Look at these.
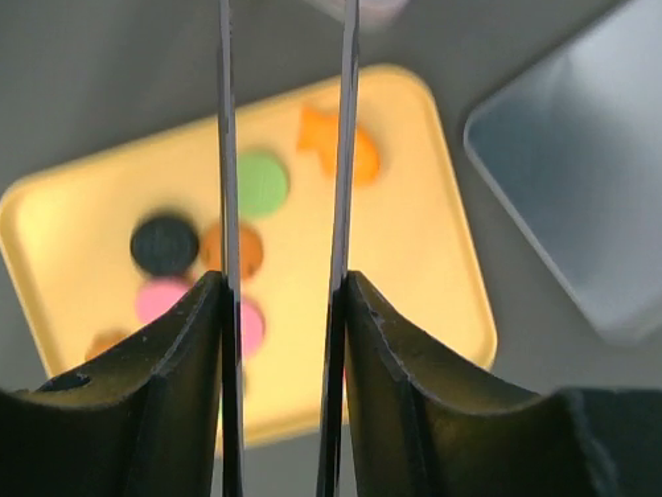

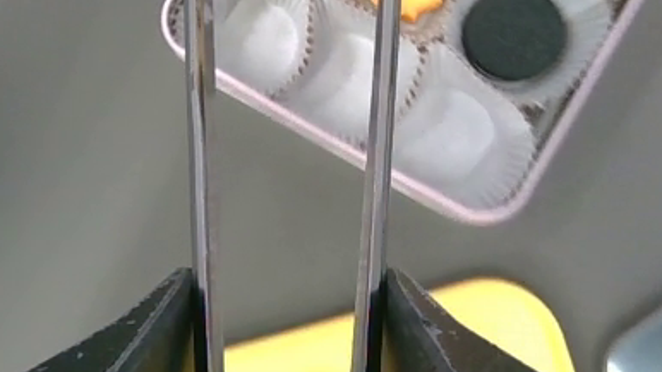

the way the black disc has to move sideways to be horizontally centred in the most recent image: left.
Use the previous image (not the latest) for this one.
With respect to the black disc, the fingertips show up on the right side of the frame.
